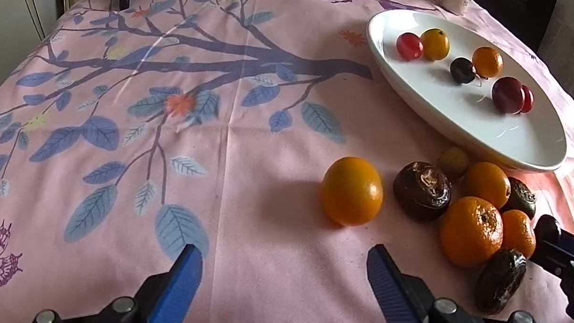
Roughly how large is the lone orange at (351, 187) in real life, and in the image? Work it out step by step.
True size ≈ 3.8 cm
Endpoints: (351, 156), (351, 226)
Size in pixels = 226 - 156 = 70 px
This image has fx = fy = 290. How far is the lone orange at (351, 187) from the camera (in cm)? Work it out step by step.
Depth = focal length * true size / size in pixels = 290 * 3.8 / 70 = 15.7 cm
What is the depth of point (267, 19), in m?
0.299
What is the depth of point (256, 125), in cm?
20.2
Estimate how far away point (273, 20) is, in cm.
29.9
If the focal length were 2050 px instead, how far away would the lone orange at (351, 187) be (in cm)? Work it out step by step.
Depth = focal length * true size / size in pixels = 2050 * 3.8 / 70 = 111.3 cm
